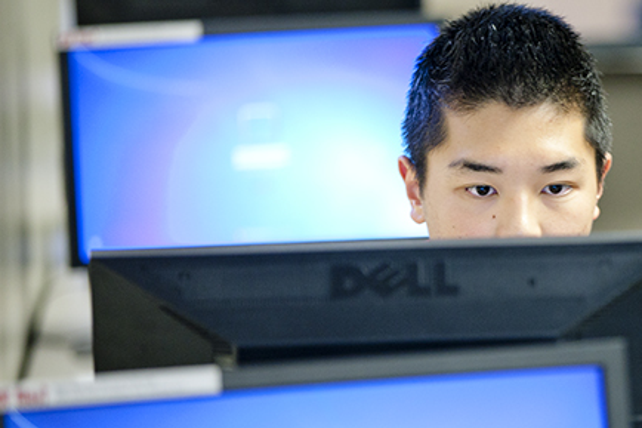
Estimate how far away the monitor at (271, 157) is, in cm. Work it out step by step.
Edge pixels: (65, 148), (401, 131)
True size ≈ 32.2 cm
Apparent size = √((401 − 65)² + (148 − 131)²) = 336 px
Focal length ≈ 4050 px
Depth = focal length × true size ÷ apparent size = 4050 × 32.2 ÷ 336 = 388.1 cm
